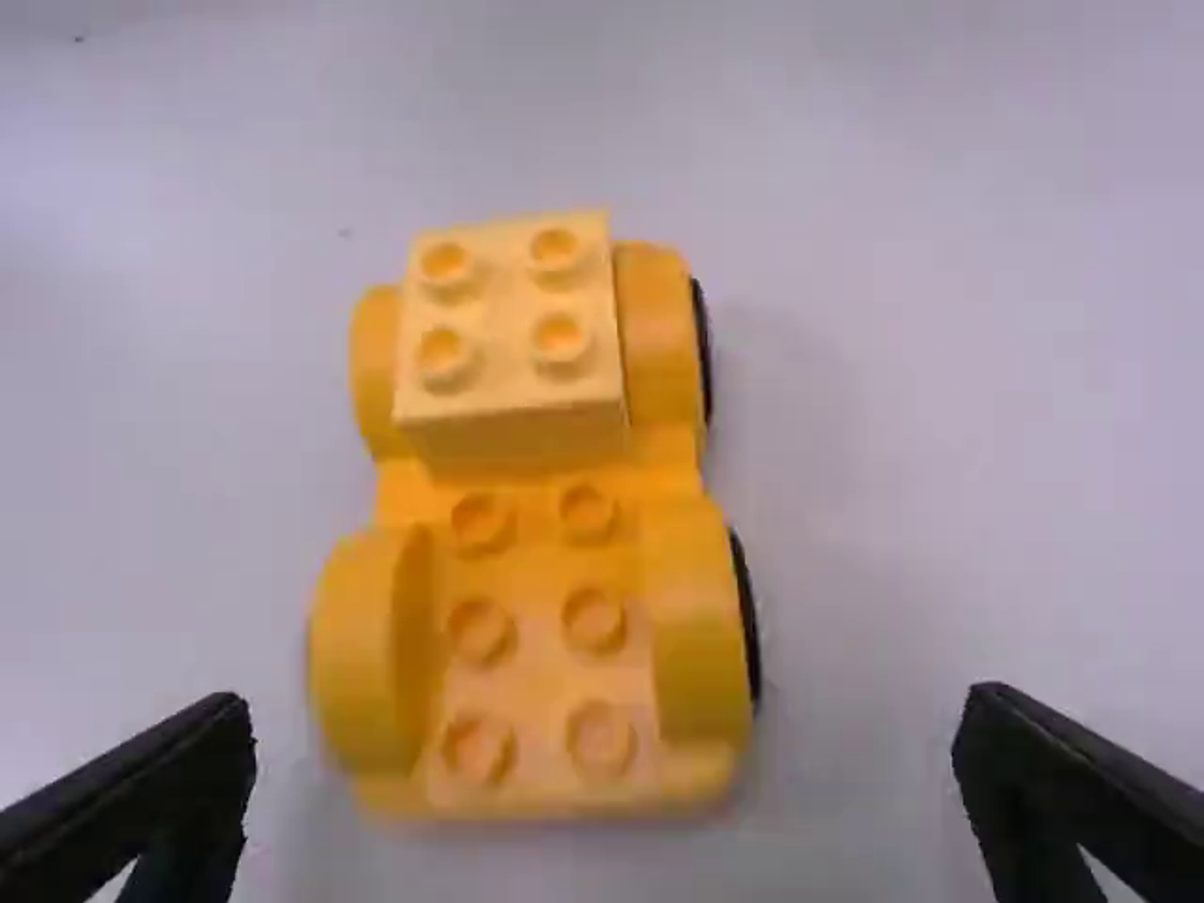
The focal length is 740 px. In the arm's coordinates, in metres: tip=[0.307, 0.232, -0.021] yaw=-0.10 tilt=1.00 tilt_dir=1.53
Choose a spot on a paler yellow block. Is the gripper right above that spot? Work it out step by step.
Paler yellow block: at (510, 347)
Going straight down, the gripper lands at: (609, 730)
Gap right in the image ≈ -0.012 m
Gap up in the image ≈ 0.048 m
Image right, in the arm's axes = (cos(yaw), sin(yaw)) = (cos(-0.10), sin(-0.10)) = (0.995, -0.100)
Image up, in the arm's axes = (-sin(yaw), cos(yaw)) = (0.100, 0.995)
Move = gap right × image right + gap up × image up = -0.012 × (0.995, -0.100) + 0.048 × (0.100, 0.995) = (-0.007, 0.049) m
New position = tip + move = (0.307, 0.232) + (-0.007, 0.049) = (0.300, 0.281) m
Length of the move = √((-0.007)² + 0.049²) = 0.049 m
Lined up (within 0.02 m)? 0.049 ≥ 0.02, so no
